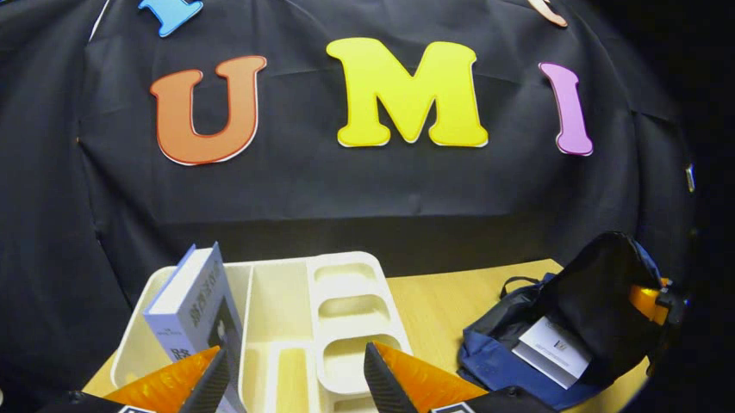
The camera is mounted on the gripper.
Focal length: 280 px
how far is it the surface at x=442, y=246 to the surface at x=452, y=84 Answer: 428 millimetres
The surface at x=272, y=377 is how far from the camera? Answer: 309 millimetres
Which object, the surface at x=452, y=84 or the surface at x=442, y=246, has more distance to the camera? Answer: the surface at x=442, y=246
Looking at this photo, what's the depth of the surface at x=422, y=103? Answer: 558 millimetres
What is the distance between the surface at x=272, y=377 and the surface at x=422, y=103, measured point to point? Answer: 649 millimetres
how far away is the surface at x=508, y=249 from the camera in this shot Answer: 672 millimetres
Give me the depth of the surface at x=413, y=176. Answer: 595 millimetres
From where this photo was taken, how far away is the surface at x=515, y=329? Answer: 395 millimetres
